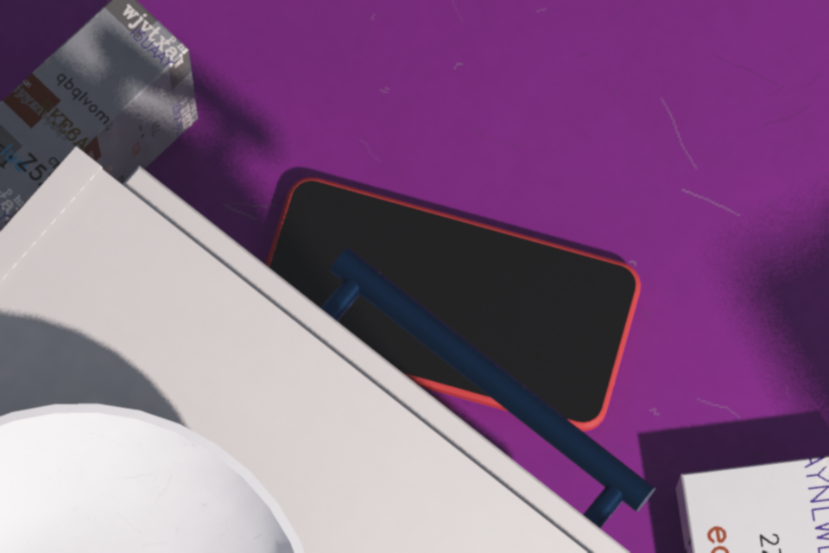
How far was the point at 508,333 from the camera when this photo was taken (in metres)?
1.480

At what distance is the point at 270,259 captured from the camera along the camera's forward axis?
1.488m

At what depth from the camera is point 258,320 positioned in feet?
3.982

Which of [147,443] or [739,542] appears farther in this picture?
[739,542]

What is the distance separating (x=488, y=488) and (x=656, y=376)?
0.297 metres

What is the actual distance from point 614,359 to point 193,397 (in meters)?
0.314

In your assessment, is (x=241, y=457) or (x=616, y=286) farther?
(x=616, y=286)

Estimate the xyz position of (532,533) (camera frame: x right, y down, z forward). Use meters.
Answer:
(0.039, 0.085, 1.194)

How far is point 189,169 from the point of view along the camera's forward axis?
150.7cm

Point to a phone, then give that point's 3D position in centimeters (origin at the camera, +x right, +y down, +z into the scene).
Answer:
(471, 288), at (2.4, 0.5, 148.6)

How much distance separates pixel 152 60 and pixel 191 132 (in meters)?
0.087

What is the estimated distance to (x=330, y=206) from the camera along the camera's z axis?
149.5 centimetres

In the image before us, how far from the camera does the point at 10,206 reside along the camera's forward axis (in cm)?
141.1

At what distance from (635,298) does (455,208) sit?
8.5 cm

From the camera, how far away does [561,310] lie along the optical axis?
148.3cm

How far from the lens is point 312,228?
4.895 feet

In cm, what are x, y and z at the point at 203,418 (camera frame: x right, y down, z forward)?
(-7.1, 4.7, 120.4)
